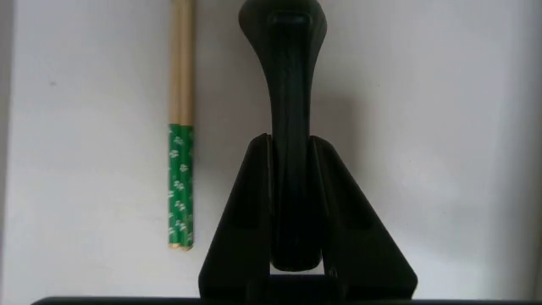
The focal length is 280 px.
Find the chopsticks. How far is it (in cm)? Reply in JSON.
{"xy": [180, 127], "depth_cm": 16.2}
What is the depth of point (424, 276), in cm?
16.5
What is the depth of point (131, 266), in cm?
17.4
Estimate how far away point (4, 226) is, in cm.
17.2
